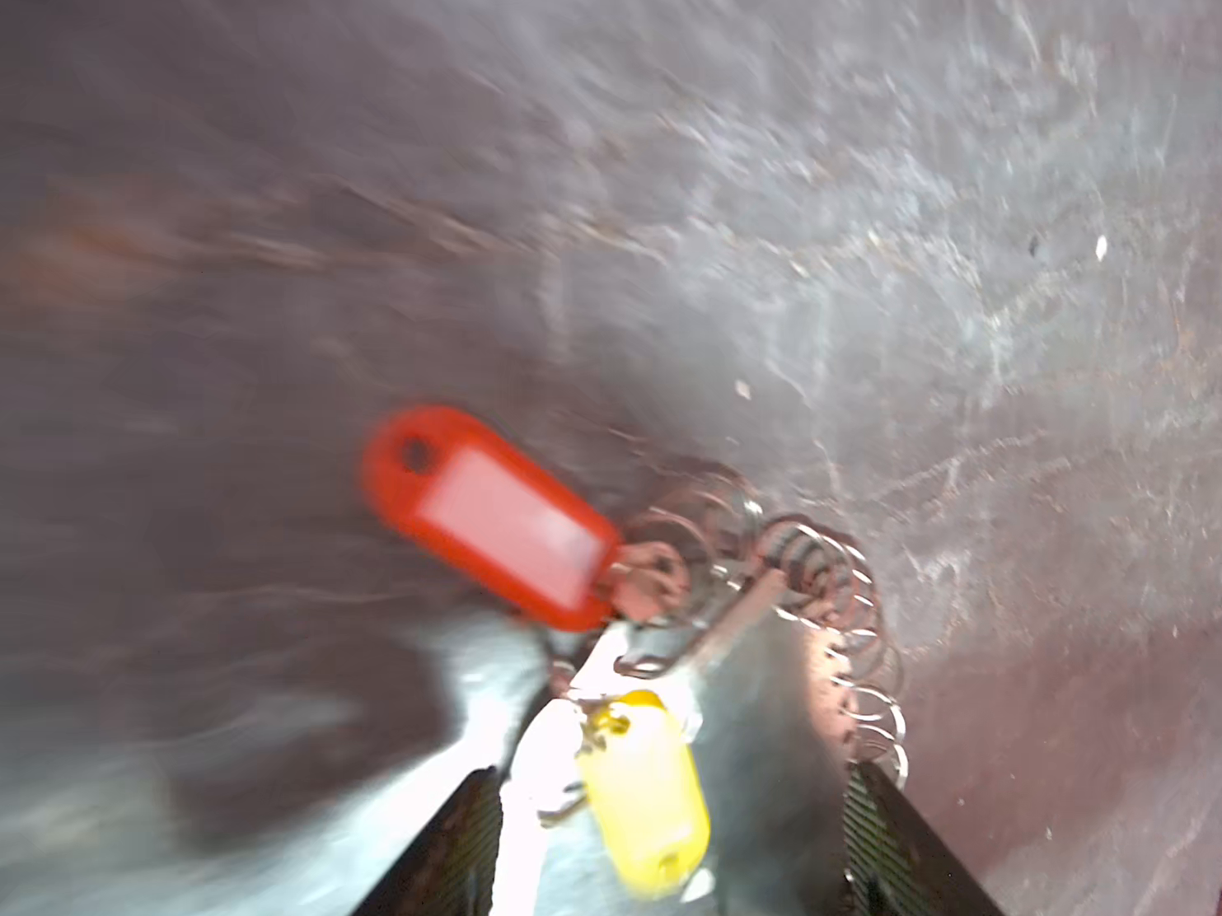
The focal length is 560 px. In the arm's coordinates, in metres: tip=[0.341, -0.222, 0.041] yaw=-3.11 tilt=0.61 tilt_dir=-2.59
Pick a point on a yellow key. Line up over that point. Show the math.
Yellow key: at (638, 765)
Going straight down, the gripper lands at: (605, 725)
Offset right in the image ≈ 0.007 m
Offset up in the image ≈ -0.009 m
Image right, in the arm's axes = (cos(yaw), sin(yaw)) = (cos(-3.11), sin(-3.11)) = (-1.000, -0.032)
Image up, in the arm's axes = (-sin(yaw), cos(yaw)) = (0.032, -1.000)
Move = offset right × image right + offset up × image up = 0.007 × (-1.000, -0.032) + (-0.009) × (0.032, -1.000) = (-0.007, 0.009) m
Target = tip + move = (0.341, -0.222) + (-0.007, 0.009) = (0.334, -0.213) m
Length of the move = √((-0.007)² + 0.009²) = 0.011 m
Already lined up (within 0.02 m)? 0.011 < 0.02, so yes
